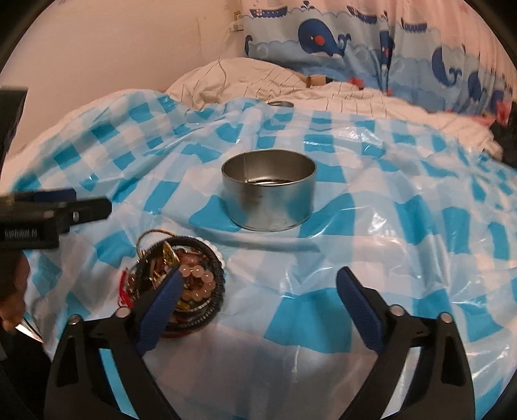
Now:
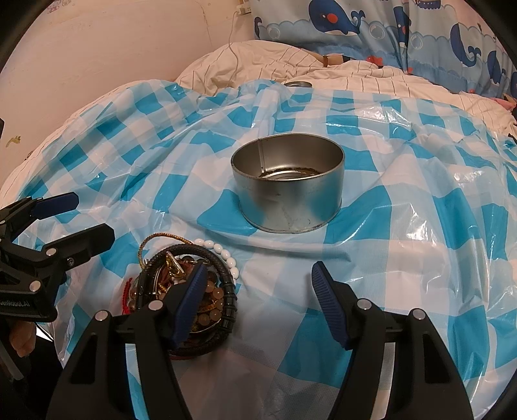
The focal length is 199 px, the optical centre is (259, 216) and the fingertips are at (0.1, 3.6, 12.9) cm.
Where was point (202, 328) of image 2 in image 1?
[194, 305]
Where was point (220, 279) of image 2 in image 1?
[210, 265]
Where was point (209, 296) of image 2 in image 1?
[198, 281]
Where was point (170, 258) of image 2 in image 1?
[167, 248]
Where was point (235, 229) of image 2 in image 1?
[221, 227]
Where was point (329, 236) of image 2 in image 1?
[302, 232]
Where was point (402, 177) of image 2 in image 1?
[367, 186]
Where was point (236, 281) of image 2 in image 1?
[223, 269]
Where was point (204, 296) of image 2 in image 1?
[194, 281]
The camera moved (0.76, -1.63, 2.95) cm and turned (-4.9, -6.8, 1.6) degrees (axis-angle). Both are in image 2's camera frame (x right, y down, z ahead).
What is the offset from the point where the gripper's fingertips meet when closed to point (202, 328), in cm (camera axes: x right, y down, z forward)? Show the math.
Match in image 1: (194, 305)
Lens distortion: too large to triangulate
Depth: about 11.2 cm
Right of the camera: about -3.7 cm
Down from the camera: about 7.3 cm
From the fingertips = (right, down, depth) - fingertips = (-3.7, 7.3, 11.2) - (0.1, 3.6, 12.9) = (-3.8, 3.7, -1.7) cm
Would the fingertips close on that exact spot? no
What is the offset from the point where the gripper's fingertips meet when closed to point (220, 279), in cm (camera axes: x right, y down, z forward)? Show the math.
Match in image 1: (210, 265)
Lens distortion: small
With the camera's turn undone = (210, 265) rotated by (4.9, 6.8, -1.6) degrees = (236, 247)
Disparity in y = 247 - 279 = -32 px
Pixels from centre = 247 - 216 = 31 px
Depth = (focal length * move down - pixels from centre * move ahead) / disparity = (199 * (-1.63) - 31 * 2.95) / (-32) = (-324.37 - 91.45) / (-32) = -415.82 / (-32) = 13.0 cm
Right of the camera: about -2.6 cm
Down from the camera: about 4.4 cm
From the fingertips = (right, down, depth) - fingertips = (-2.6, 4.4, 13.0) - (0.1, 3.6, 12.9) = (-2.7, 0.8, 0.1) cm
Would the fingertips close on that exact spot? maybe
